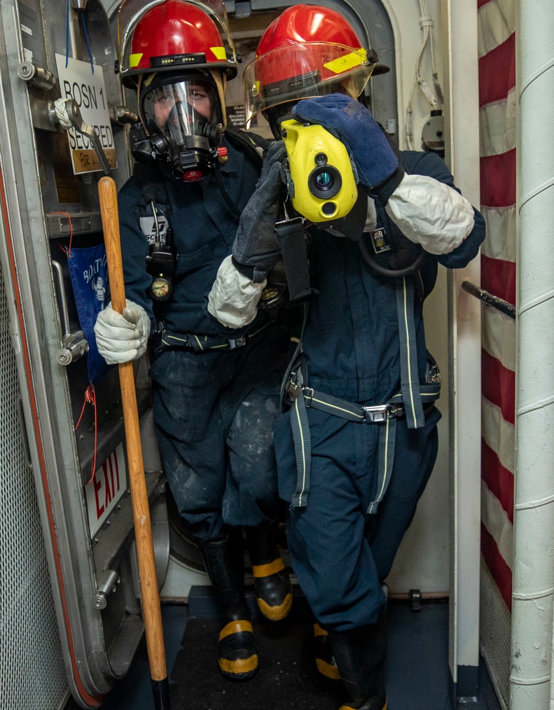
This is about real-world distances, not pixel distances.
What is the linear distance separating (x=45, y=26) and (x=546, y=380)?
1662mm

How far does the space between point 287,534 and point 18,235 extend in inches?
43.9

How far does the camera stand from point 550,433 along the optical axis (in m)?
1.23

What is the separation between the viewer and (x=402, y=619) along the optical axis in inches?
112

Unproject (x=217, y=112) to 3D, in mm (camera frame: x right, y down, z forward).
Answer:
(-179, -728, 2215)

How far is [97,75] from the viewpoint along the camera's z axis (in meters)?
2.30

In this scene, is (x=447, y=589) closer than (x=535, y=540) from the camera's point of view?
No

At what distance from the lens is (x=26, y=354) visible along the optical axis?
1877mm

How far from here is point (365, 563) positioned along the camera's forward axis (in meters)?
2.10

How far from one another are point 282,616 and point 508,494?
3.20 ft

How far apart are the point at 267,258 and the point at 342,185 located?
1.24 feet

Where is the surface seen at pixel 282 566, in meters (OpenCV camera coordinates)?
(0.02, 0.81, 2.77)

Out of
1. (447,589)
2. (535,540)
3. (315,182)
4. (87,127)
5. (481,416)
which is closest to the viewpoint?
(535,540)

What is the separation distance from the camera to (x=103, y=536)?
2.32 meters

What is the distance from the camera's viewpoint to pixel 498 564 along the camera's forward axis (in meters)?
2.42

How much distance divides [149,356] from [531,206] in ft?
5.72

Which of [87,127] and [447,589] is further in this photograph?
[447,589]

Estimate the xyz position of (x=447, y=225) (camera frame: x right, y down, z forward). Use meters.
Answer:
(0.41, -0.31, 1.75)

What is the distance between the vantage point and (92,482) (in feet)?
7.42

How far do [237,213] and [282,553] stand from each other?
1407 millimetres

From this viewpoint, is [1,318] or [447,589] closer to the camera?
[1,318]

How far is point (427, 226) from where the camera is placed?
1731mm

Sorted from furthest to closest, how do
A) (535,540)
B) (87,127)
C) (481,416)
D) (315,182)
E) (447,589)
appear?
(447,589)
(481,416)
(87,127)
(315,182)
(535,540)
